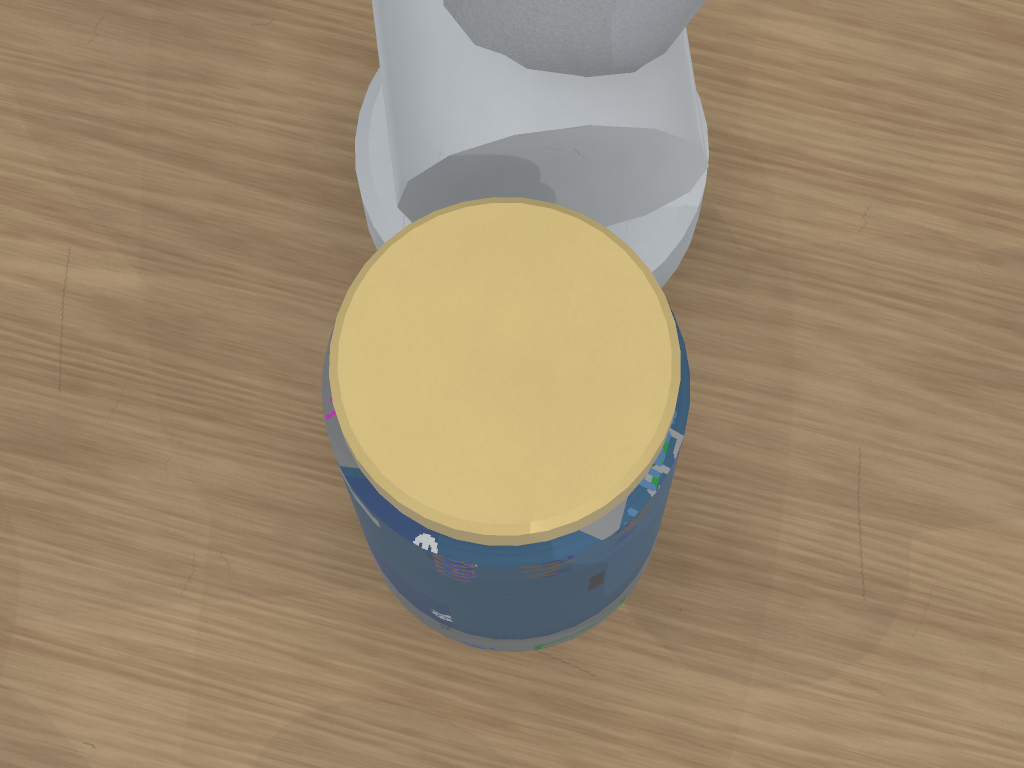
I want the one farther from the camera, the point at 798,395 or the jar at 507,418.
point at 798,395
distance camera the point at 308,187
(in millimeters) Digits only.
643
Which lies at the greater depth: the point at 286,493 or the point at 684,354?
point at 286,493
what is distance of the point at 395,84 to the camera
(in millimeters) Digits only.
518
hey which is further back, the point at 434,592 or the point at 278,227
point at 278,227
